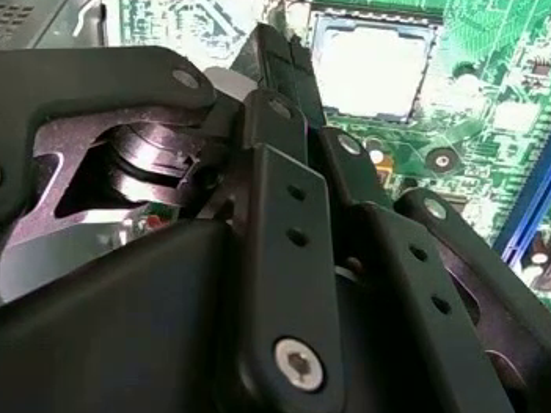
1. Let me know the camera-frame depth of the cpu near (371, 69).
21.4 cm.
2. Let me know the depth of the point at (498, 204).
26.2 cm.
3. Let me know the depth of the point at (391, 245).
10.3 cm.
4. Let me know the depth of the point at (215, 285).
8.4 cm.
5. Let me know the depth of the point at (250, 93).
13.0 cm.
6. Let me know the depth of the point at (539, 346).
11.0 cm.
